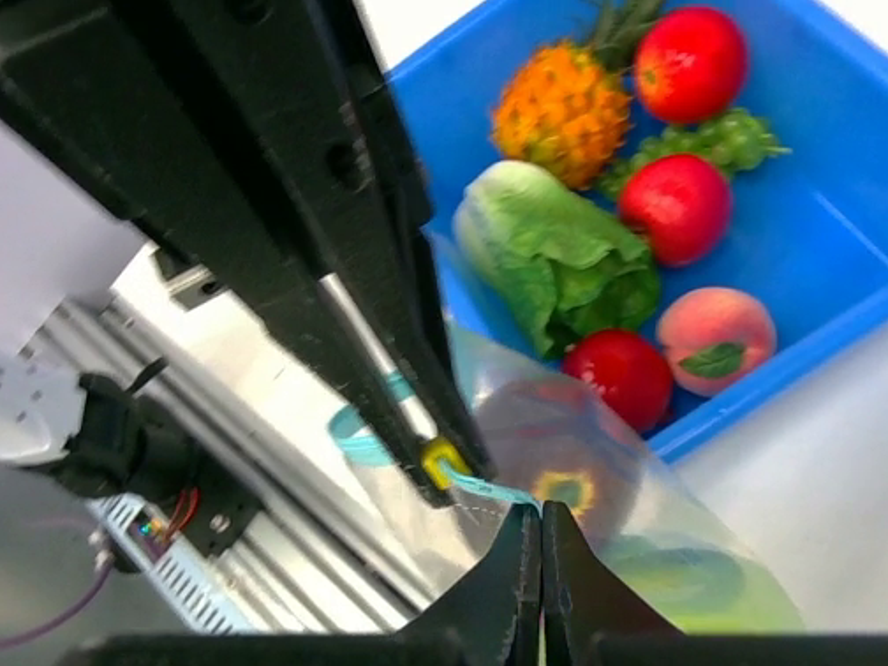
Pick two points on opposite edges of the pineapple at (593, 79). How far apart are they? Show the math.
Actual span ≈ 8.2 cm
Edge pixels: (534, 53), (632, 97)
Span in the image = √((632 − 534)² + (97 − 53)²) = 107 px
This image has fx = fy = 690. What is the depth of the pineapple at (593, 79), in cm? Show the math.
Distance from the camera = focal length × actual span ÷ span in the image = 690 × 8.2 ÷ 107 = 52.9 cm
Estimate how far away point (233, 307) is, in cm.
69.2
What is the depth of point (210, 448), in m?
0.636
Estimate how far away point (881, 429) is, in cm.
46.2
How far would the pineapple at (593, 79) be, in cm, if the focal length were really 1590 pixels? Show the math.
Distance from the camera = focal length × actual span ÷ span in the image = 1590 × 8.2 ÷ 107 = 121.9 cm
